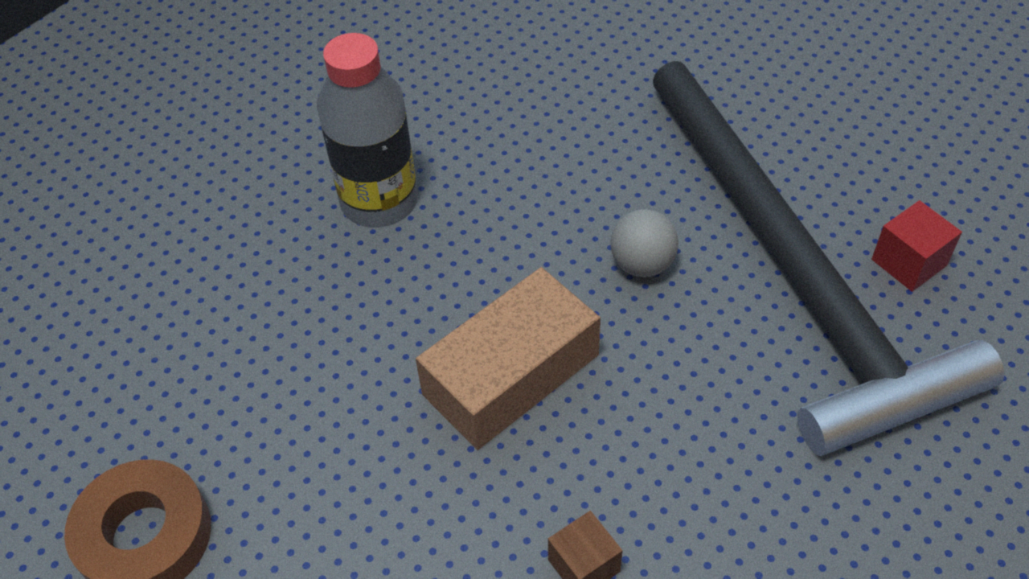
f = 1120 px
The camera sees the ball near column 644, row 243 at a depth of 63.9 cm.
Going straight from the hammer near column 827, row 295 to the spot at pixel column 739, row 195 covers 9.1 cm.
The z-distance from the camera to the bottle near column 366, row 134 is 63.4 cm.
